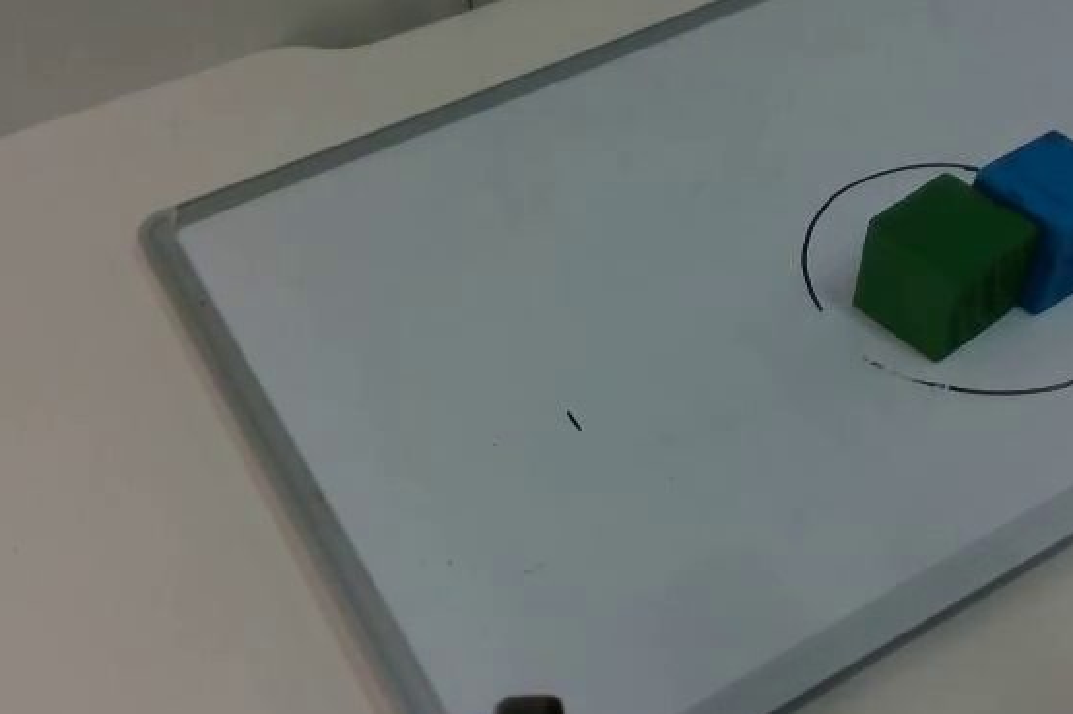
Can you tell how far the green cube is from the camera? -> 48.4 cm
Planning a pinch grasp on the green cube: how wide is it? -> 7.2 cm
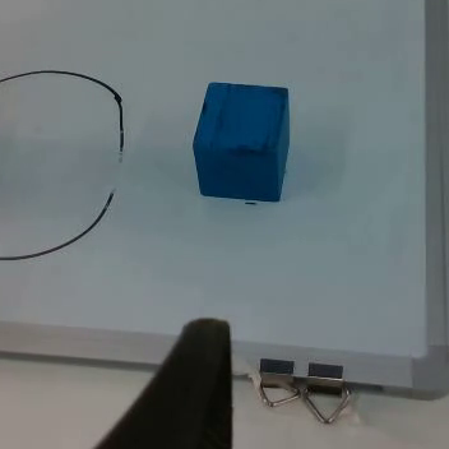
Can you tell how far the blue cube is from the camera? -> 43.4 cm
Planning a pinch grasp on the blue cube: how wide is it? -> 5.6 cm
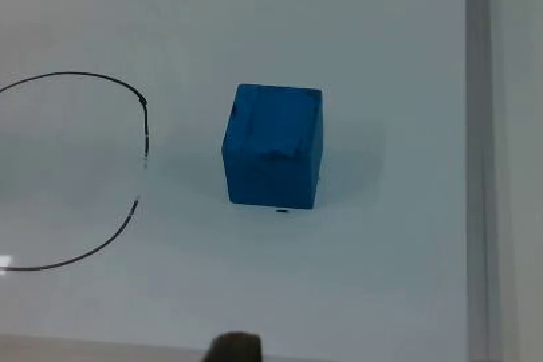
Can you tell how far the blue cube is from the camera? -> 43.6 cm
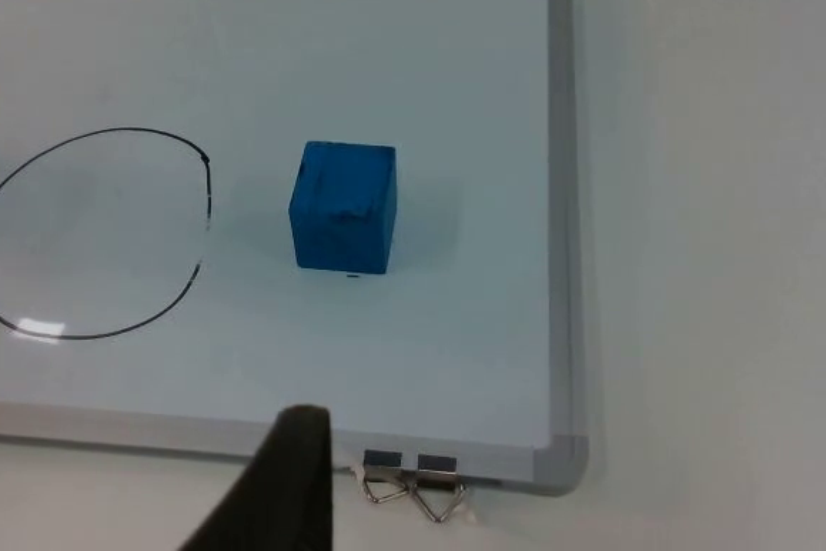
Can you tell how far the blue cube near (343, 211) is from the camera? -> 42.7 cm
